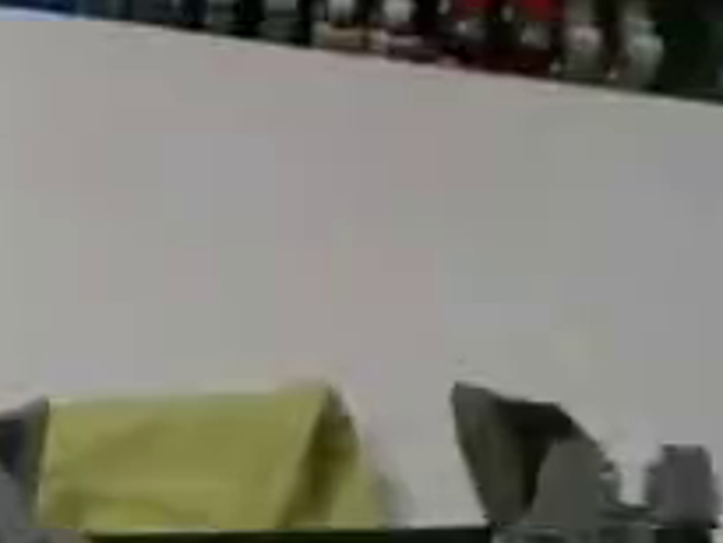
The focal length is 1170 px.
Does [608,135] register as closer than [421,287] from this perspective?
No

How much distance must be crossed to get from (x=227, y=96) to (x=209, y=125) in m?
0.036

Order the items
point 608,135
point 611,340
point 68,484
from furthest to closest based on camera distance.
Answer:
point 608,135 → point 611,340 → point 68,484

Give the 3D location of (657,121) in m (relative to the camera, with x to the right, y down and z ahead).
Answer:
(0.155, -0.080, 0.635)

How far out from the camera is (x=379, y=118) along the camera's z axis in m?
0.590

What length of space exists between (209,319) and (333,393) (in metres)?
0.070

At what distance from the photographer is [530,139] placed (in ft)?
1.949

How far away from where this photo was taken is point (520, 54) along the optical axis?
1.390m

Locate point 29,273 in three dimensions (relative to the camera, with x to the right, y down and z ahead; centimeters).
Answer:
(-12.5, 0.1, 42.9)

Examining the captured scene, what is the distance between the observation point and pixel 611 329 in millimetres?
456

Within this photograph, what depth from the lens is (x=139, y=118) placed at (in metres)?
0.552

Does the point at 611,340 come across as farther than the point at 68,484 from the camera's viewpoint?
Yes

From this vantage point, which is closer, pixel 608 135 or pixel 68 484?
pixel 68 484

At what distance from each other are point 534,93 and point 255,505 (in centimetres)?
36.6

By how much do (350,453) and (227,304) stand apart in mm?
94

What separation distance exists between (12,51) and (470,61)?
2.904ft

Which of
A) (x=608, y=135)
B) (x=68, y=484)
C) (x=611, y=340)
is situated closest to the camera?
(x=68, y=484)

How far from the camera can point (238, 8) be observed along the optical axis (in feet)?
4.650

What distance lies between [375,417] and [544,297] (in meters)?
0.109

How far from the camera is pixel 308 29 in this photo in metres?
1.433

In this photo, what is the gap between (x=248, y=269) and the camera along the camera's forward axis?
453 mm

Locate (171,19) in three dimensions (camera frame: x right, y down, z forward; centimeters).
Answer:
(-23.6, -31.0, 140.7)

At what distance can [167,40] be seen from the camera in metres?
0.629
